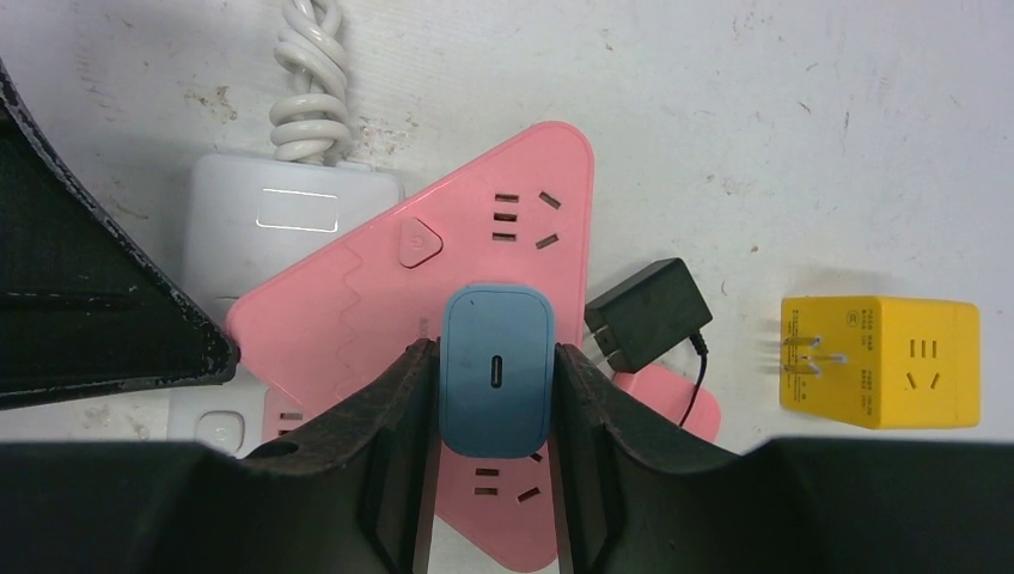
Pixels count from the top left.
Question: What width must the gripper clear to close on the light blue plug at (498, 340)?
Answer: 0.027 metres

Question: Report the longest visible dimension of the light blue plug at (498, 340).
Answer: 0.043 metres

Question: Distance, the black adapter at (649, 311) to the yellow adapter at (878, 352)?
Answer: 0.101 metres

